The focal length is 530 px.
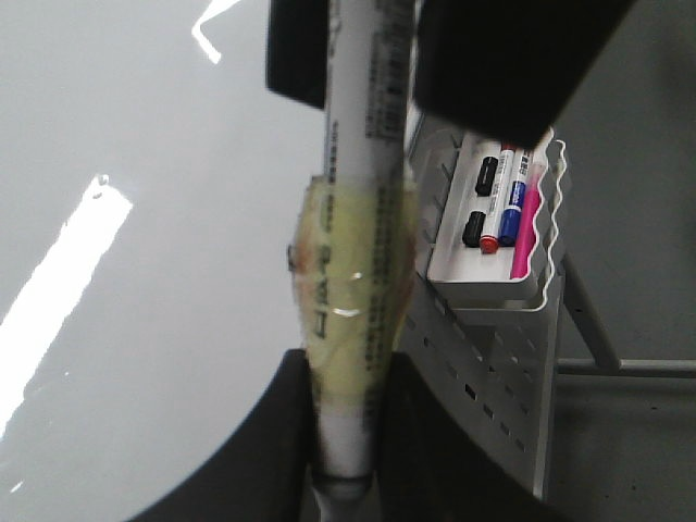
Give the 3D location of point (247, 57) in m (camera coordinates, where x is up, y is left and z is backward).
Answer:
(0.122, 0.068, -0.360)

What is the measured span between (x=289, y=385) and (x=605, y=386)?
46.47 inches

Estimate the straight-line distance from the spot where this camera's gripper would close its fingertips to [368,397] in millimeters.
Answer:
15

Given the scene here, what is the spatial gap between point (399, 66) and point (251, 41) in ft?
1.001

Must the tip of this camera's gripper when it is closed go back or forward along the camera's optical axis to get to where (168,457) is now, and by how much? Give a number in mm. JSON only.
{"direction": "forward", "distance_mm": 112}

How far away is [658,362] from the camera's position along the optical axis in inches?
39.92

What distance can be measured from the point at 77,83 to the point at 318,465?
294 millimetres

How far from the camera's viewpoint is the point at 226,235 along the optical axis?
28.6 centimetres

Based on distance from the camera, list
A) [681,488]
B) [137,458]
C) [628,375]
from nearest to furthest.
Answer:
[137,458]
[681,488]
[628,375]

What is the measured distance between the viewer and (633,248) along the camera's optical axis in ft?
4.125

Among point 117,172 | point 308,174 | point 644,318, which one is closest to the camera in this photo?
point 117,172

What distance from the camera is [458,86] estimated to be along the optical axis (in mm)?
97

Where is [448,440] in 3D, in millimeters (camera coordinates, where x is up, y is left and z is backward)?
(-30, -15, -80)

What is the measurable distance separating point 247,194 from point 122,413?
129mm

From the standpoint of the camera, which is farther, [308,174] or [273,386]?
[308,174]

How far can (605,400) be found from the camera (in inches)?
43.07

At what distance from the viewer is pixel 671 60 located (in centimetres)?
155.6

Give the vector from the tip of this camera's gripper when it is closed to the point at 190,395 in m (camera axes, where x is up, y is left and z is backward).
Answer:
(-0.037, 0.071, -0.126)

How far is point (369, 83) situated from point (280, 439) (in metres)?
0.059

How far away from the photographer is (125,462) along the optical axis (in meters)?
0.224

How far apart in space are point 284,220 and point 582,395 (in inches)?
40.58

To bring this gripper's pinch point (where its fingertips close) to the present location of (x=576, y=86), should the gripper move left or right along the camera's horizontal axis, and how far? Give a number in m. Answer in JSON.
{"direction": "right", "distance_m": 0.037}

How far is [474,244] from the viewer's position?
0.476 metres

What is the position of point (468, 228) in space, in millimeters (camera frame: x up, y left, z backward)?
(9, -108, -484)

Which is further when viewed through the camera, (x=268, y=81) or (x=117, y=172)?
(x=117, y=172)

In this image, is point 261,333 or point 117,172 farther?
point 117,172

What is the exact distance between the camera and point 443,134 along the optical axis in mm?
516
